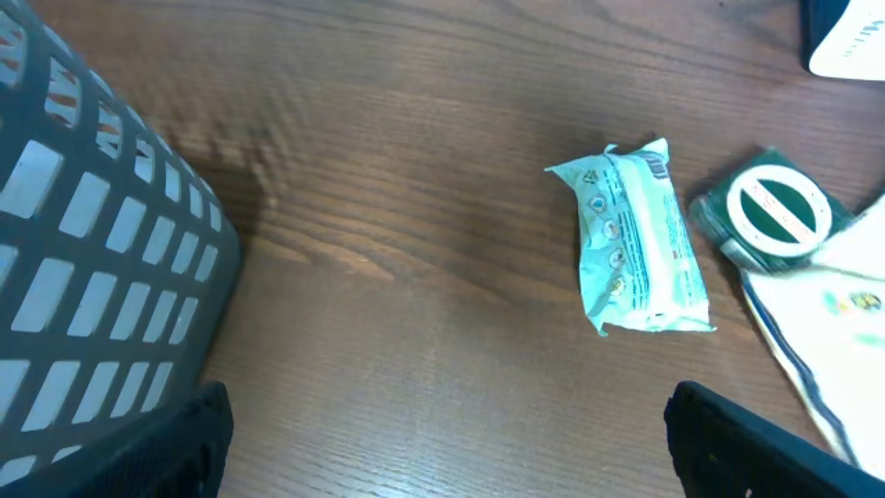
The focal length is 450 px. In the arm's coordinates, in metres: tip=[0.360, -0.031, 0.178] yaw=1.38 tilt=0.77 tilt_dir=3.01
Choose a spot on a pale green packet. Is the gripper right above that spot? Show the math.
Pale green packet: at (635, 238)
Spot straight below the gripper: (462, 400)
Error right in the picture ≈ 0.100 m
Error up in the picture ≈ 0.089 m
Picture right, in the arm's axes = (cos(yaw), sin(yaw)) = (cos(1.38), sin(1.38)) = (0.190, 0.982)
Picture up, in the arm's axes = (-sin(yaw), cos(yaw)) = (-0.982, 0.190)
Move = error right · picture right + error up · picture up = 0.100 · (0.190, 0.982) + 0.089 · (-0.982, 0.190) = (-0.068, 0.115) m
Goal = tip + move = (0.360, -0.031) + (-0.068, 0.115) = (0.292, 0.084) m
Distance to move = √((-0.068)² + 0.115²) = 0.134 m
Lined up (within 0.02 m)? 0.134 ≥ 0.02, so no
